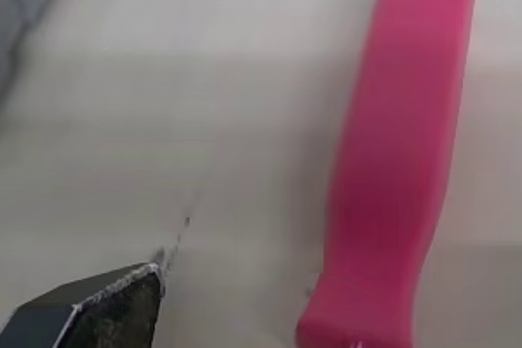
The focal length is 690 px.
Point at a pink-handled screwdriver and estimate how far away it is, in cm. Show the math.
Pixel: (399, 133)
Edges: (310, 299), (410, 319)
Size in pixels = sqrt((410 - 310)**2 + (319 - 299)**2) = 102 px
Real size ~ 1.5 cm
Depth = focal length * real size / size in pixels = 690 * 1.5 / 102 = 10.1 cm
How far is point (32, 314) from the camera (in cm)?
7.2
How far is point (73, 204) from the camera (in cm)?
12.5
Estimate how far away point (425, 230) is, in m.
0.102
